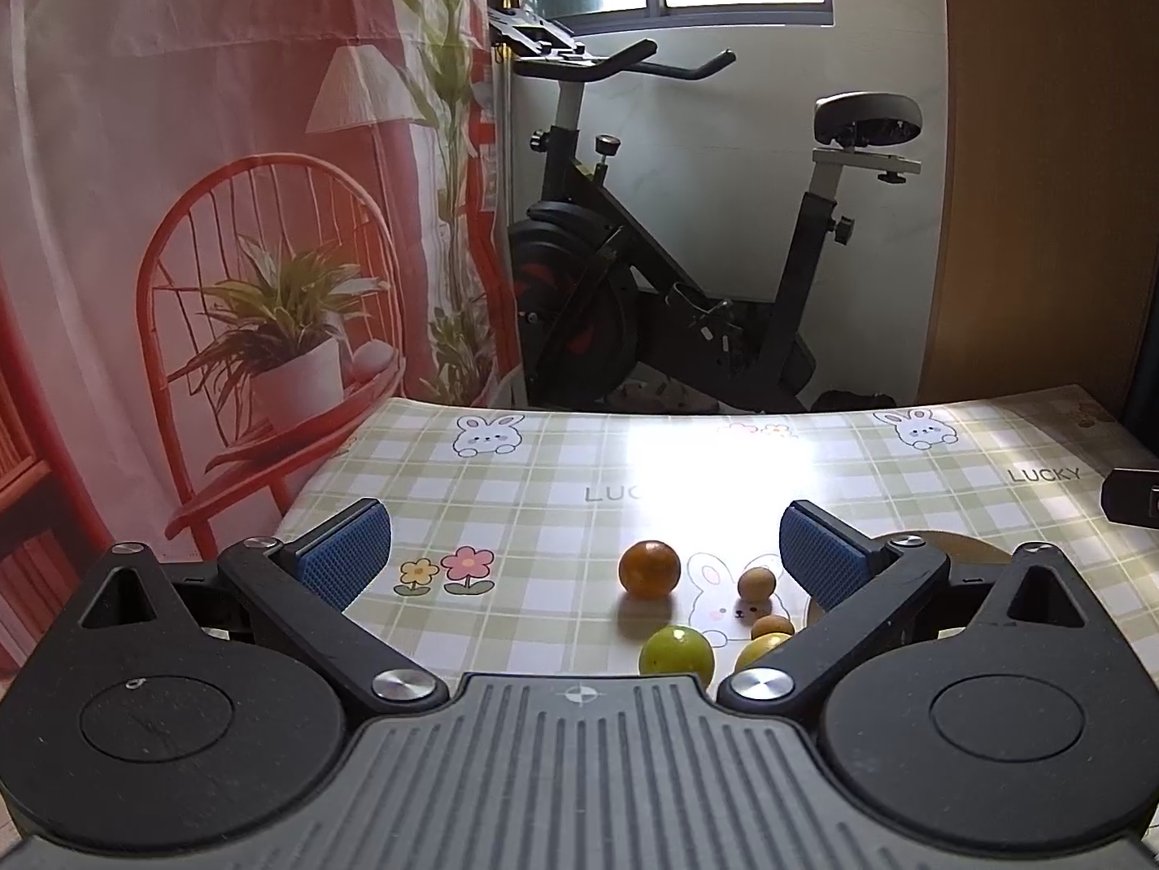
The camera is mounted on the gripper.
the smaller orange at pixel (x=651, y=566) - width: 4 centimeters
